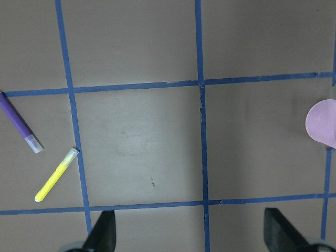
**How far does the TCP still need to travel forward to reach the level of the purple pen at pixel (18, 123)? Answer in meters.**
around 0.298 metres

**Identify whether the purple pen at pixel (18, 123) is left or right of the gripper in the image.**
left

